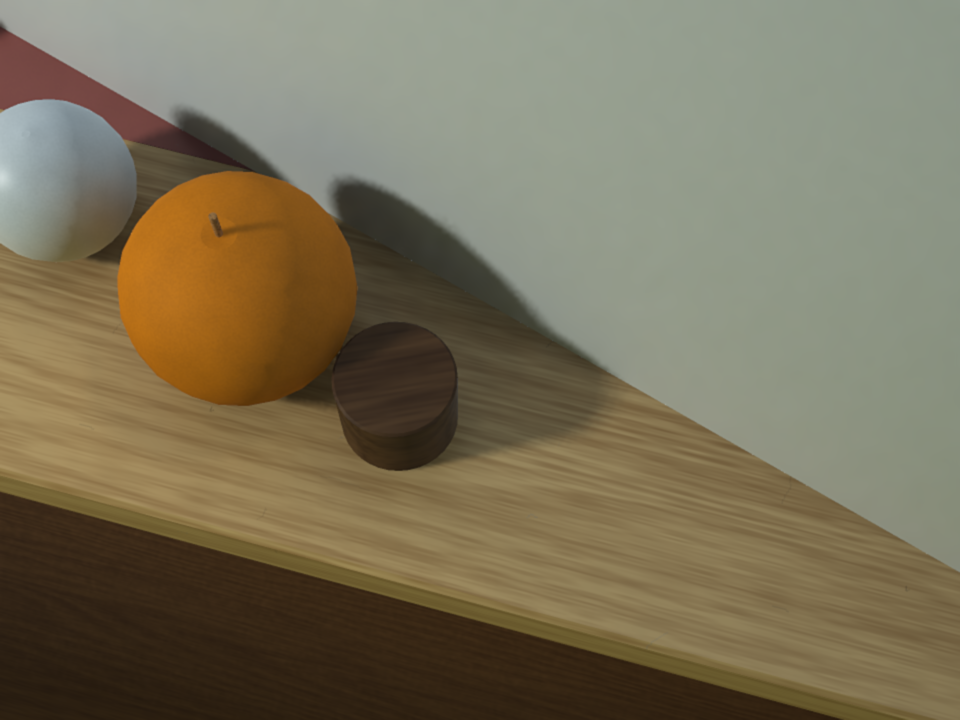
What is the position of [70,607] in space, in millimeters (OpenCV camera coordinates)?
(-435, 263, 1235)

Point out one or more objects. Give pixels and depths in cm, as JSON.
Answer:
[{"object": "ball", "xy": [62, 181], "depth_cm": 38.5}]

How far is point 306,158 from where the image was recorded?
0.412 metres

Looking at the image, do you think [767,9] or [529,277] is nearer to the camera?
[767,9]

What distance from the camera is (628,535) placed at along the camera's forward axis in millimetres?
389

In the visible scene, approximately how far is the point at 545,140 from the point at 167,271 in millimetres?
122

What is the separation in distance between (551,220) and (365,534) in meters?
0.123

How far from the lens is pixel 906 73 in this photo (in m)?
0.228

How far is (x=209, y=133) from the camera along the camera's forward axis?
0.442m

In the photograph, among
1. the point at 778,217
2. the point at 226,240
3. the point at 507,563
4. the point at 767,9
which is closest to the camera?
the point at 767,9

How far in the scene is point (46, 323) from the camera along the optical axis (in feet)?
1.375

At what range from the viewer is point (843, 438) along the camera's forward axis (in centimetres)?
35.7

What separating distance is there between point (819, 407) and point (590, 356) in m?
0.089

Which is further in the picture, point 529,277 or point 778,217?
point 529,277

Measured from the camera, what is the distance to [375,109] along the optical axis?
356mm

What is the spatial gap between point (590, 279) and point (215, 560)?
3.211 ft

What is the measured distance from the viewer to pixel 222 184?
0.366 meters

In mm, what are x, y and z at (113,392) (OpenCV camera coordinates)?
(-129, 11, 408)
